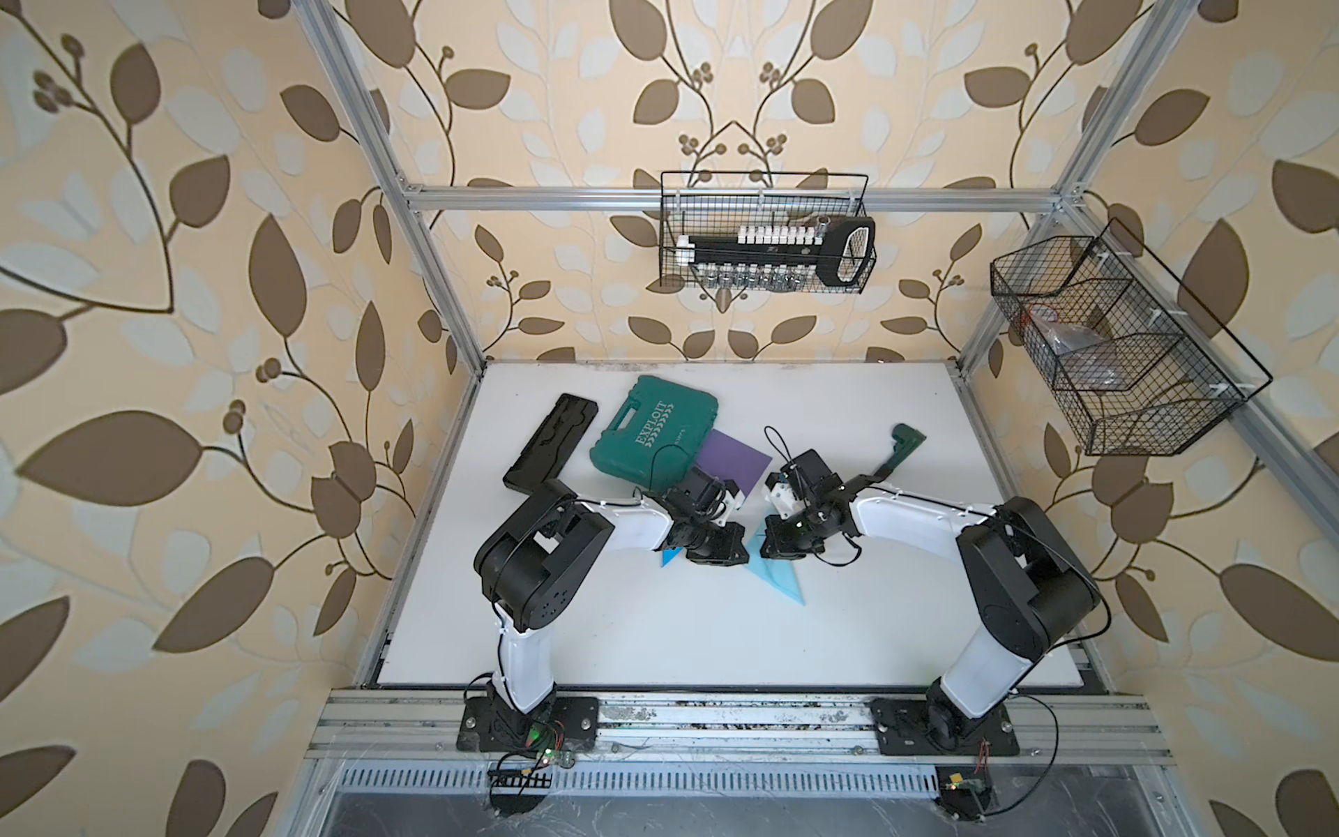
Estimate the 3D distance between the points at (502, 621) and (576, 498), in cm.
14.2
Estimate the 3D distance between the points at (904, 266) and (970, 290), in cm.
16.6
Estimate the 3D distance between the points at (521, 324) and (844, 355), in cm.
77.3
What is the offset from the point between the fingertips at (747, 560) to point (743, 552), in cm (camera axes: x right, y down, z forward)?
-1.0, -1.8, -1.5
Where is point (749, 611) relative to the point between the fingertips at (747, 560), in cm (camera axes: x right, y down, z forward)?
0.1, 8.6, -1.1
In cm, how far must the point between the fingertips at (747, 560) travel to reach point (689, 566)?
11.0
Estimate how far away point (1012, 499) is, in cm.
52.3
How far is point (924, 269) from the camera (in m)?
1.073
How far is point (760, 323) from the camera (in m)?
1.183
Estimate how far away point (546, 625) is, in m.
0.508
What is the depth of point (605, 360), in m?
1.264
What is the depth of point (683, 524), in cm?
73.4
